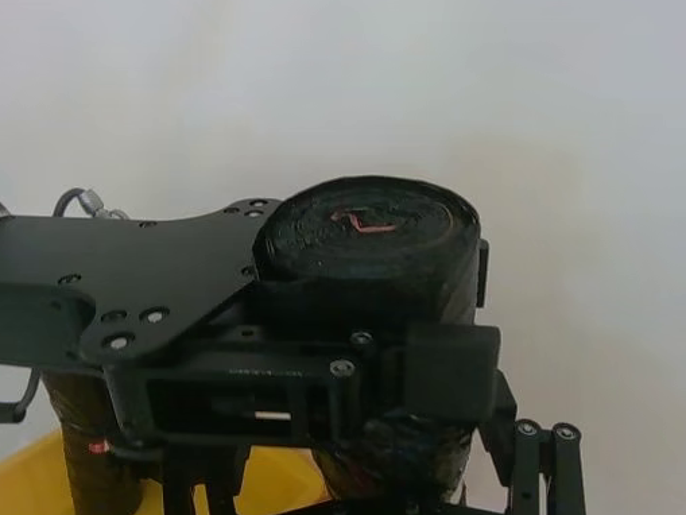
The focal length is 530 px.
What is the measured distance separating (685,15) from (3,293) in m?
0.212

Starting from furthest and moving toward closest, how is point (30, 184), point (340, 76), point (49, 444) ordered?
point (30, 184) > point (49, 444) > point (340, 76)

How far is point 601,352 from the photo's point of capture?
218 millimetres

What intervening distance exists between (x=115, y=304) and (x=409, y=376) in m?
0.065

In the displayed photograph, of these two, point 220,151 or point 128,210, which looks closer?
point 220,151

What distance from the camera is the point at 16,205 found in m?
0.595

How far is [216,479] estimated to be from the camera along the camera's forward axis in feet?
0.445

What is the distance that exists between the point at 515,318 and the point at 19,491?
35.1cm

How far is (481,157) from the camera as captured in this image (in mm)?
225

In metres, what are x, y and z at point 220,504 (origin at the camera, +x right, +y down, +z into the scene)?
(-0.030, 0.060, 0.127)

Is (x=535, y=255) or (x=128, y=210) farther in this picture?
(x=128, y=210)

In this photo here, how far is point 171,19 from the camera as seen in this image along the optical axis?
12.67 inches

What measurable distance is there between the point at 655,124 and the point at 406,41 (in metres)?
0.105

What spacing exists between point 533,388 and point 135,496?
31.1 cm

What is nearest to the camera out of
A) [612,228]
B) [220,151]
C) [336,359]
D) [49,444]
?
[336,359]

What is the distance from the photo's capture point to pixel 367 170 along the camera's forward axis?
265 mm

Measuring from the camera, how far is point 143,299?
0.114m

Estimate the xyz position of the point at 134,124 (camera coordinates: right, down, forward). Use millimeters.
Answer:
(-151, -96, 385)

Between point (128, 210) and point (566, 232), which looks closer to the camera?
point (566, 232)

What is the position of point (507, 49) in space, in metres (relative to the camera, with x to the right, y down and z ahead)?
(0.063, -0.080, 0.205)

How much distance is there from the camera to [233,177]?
0.331 meters

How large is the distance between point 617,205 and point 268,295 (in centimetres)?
15.0

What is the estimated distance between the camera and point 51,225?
0.162 m
